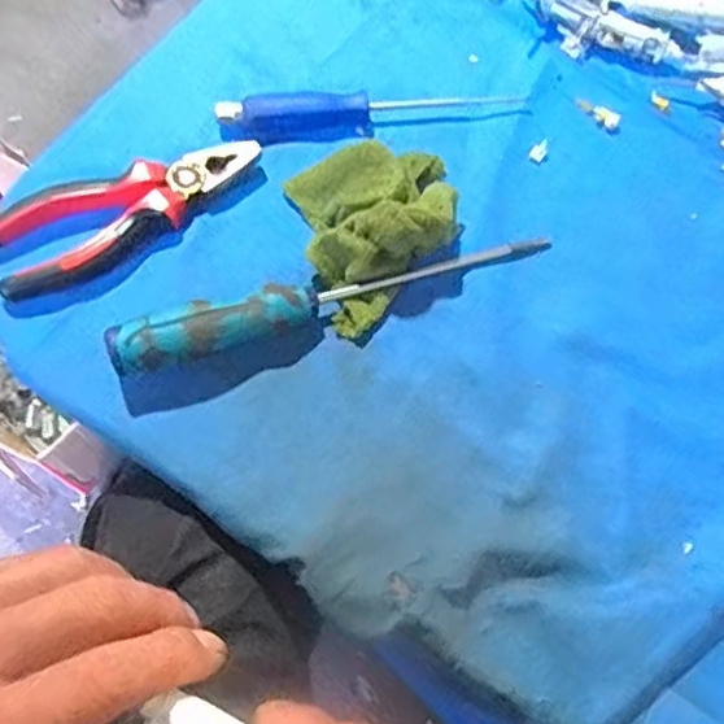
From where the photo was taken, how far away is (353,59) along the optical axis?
485 mm

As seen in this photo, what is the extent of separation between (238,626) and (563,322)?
23.9cm

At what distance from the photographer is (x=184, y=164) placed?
0.43 meters

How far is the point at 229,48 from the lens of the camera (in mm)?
480

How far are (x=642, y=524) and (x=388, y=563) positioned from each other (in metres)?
0.13

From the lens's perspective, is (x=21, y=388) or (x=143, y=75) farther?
(x=21, y=388)

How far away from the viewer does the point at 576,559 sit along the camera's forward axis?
369 millimetres

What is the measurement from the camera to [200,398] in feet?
1.28

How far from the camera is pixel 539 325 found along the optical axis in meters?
0.42

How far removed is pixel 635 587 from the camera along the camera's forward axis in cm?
36.3

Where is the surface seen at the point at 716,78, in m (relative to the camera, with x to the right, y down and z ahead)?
(0.228, -0.182, 0.481)

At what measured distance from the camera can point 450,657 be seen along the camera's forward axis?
1.147 feet

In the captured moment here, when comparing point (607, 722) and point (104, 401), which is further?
point (104, 401)

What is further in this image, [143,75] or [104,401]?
[143,75]

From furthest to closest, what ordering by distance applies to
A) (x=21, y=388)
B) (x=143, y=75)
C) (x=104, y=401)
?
1. (x=21, y=388)
2. (x=143, y=75)
3. (x=104, y=401)

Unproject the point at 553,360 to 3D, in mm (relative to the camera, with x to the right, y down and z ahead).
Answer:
(105, -1, 412)

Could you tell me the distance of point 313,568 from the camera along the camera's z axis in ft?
1.18

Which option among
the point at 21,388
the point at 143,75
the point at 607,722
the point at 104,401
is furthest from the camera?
the point at 21,388

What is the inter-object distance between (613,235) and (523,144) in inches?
3.17

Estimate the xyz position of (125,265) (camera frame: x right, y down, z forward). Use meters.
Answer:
(-0.131, -0.053, 0.414)

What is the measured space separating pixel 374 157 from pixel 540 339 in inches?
5.40

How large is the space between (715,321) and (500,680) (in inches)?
9.17

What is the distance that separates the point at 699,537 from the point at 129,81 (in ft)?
1.37
